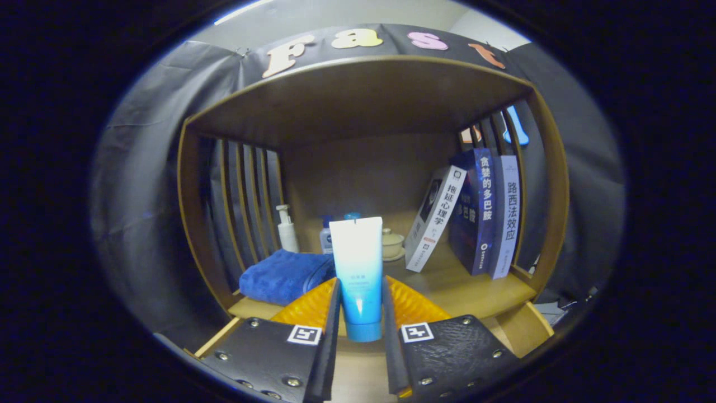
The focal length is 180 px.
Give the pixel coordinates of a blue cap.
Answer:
[326, 221]

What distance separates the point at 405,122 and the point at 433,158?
0.156 meters

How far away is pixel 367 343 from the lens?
0.572 feet

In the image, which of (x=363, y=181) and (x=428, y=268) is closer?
(x=428, y=268)

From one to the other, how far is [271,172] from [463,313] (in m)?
0.553

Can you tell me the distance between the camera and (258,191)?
37.3cm

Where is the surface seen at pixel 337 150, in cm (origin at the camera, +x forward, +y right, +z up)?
(48.2, -7.0, 18.7)

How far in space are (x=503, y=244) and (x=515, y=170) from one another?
0.141 metres

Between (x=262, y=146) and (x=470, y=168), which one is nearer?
(x=470, y=168)

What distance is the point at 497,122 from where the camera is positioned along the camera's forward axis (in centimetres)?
24.2

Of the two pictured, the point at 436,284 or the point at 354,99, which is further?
the point at 436,284

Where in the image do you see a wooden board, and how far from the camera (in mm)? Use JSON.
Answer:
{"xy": [358, 92], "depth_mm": 219}

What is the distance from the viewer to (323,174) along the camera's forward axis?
0.494 metres

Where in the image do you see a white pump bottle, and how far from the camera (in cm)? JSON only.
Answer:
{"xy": [287, 229], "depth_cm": 41.9}

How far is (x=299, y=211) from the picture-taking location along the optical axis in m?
0.511

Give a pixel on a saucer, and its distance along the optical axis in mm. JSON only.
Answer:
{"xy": [398, 256], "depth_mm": 415}

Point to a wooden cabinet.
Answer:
[193, 224]

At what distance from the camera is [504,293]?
0.204 metres

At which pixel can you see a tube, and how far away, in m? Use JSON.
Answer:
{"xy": [358, 273], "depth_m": 0.126}

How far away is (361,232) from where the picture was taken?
0.130 meters

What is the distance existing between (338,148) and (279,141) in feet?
0.533

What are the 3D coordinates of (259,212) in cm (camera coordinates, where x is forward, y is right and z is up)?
(37.3, -23.7, -1.0)

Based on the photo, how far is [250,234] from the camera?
335 mm
